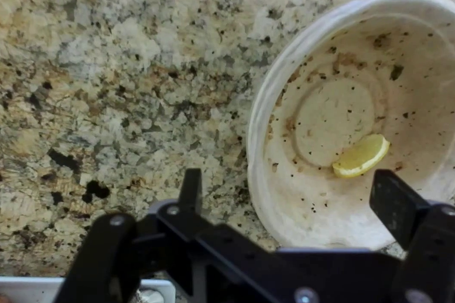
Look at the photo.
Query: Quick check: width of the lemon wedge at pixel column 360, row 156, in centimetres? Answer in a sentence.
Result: The lemon wedge at pixel column 360, row 156 is roughly 2.7 cm across.
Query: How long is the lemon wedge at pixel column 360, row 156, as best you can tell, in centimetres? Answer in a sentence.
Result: The estimate for the length of the lemon wedge at pixel column 360, row 156 is 5.5 cm.
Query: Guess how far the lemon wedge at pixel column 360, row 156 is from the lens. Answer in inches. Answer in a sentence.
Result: The lemon wedge at pixel column 360, row 156 is at a depth of 11.4 in.
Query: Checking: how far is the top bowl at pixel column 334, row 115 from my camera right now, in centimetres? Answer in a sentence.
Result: From the viewpoint of this photo, the top bowl at pixel column 334, row 115 is 28.0 cm away.
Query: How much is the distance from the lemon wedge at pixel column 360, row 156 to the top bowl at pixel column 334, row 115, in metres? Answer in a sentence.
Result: From the lemon wedge at pixel column 360, row 156 to the top bowl at pixel column 334, row 115 it is 0.046 m.
